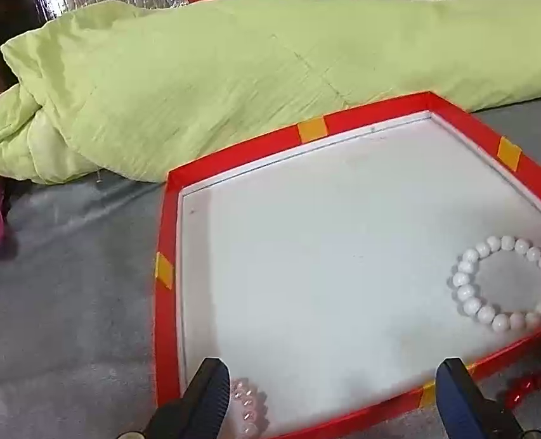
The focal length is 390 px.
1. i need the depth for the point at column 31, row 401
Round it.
Somewhere near 23 centimetres.
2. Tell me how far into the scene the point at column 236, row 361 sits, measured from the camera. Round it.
The camera is 21 centimetres from the point at column 236, row 361.
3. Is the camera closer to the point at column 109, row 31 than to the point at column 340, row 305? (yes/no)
no
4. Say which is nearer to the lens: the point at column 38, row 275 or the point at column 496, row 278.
The point at column 496, row 278 is in front.
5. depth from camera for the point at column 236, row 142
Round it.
39 centimetres, roughly.
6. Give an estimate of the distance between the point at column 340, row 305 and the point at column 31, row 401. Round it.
They're about 24 centimetres apart.
